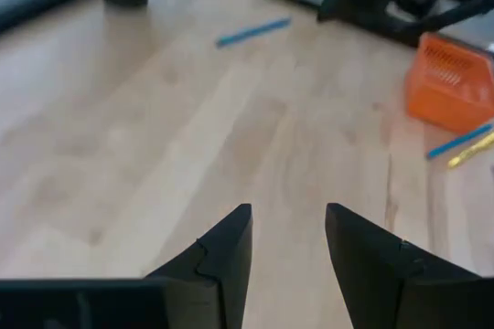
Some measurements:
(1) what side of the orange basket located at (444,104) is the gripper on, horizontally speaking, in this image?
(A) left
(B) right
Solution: A
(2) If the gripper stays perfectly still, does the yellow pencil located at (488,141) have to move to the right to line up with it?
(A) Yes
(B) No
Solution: B
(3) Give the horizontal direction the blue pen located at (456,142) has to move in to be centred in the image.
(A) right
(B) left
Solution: B
